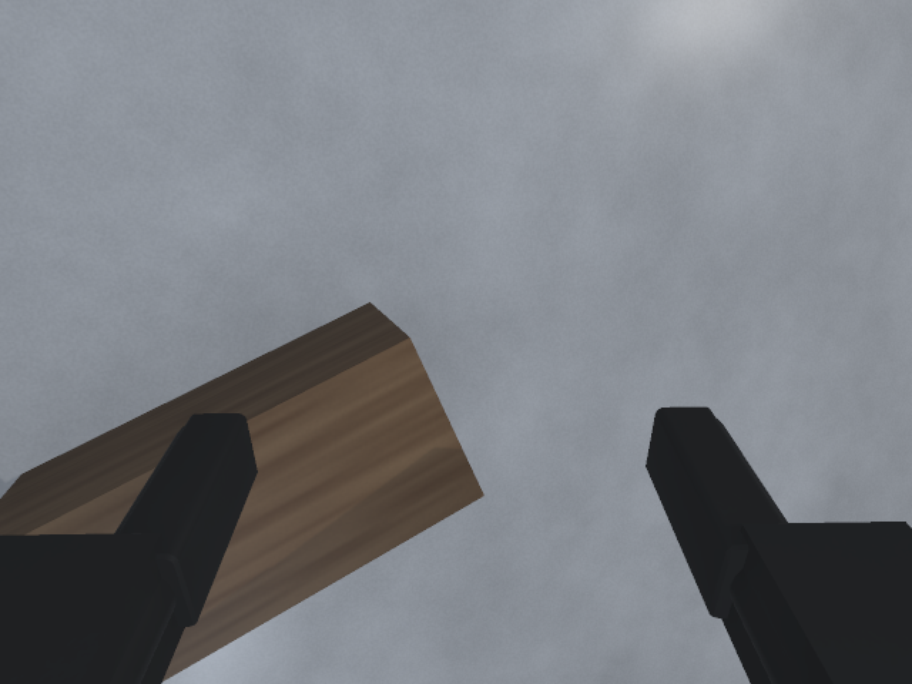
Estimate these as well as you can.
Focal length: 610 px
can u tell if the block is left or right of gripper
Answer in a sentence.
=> Relative to the end effector, the block falls on the left.
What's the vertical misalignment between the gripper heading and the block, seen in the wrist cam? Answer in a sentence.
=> In the gripper's frame, the block sits relative to its pointing line, up or down, at 1.7 centimetres down.
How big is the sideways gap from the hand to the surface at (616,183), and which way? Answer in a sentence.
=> The TCP must translate sideways to align with the surface at (616,183), by 5.1 centimetres right.
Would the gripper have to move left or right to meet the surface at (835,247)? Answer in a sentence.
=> To line up with the surface at (835,247), the gripper must shift right.
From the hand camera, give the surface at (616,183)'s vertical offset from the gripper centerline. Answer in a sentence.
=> The TCP, moving up or down in the tool frame to center on the surface at (616,183), needs to go 2.3 centimetres up.
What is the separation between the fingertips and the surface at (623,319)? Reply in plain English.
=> Straight-line range from the fingertips to the surface at (623,319): 10.5 centimetres.
